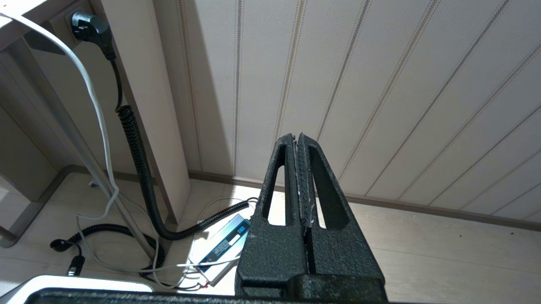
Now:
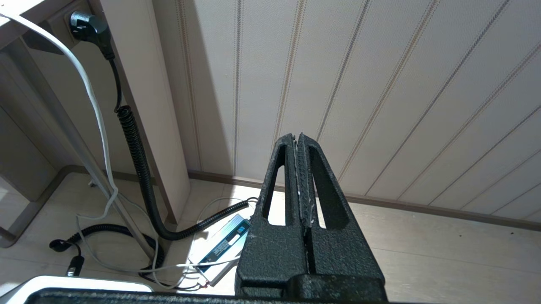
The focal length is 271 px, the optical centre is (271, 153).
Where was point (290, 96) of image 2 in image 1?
[291, 96]
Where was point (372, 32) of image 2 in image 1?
[372, 33]
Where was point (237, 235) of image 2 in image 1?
[237, 235]
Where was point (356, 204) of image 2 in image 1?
[356, 205]
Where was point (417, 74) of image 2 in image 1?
[417, 75]
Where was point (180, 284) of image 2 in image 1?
[180, 284]
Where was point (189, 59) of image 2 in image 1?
[189, 59]
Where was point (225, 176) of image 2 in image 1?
[226, 176]
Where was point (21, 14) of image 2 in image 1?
[23, 14]
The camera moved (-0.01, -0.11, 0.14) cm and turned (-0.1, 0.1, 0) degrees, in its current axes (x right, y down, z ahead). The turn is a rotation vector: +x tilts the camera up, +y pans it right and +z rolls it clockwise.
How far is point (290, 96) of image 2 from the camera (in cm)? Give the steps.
In image 1: (291, 96)
Lens distortion: small
Without the rotation = (291, 96) rotated by (0.1, -0.1, 0) degrees = (291, 96)
Disparity in x = 291 - 290 = 1 px, too small to triangulate
Depth by eye ~ 69.4 cm
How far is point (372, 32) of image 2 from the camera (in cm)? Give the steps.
In image 1: (372, 33)
Lens distortion: small
Without the rotation = (372, 33) rotated by (0.1, -0.1, 0) degrees = (372, 33)
Disparity in y = 33 - 32 = 1 px, too small to triangulate
Depth by eye ~ 53.2 cm
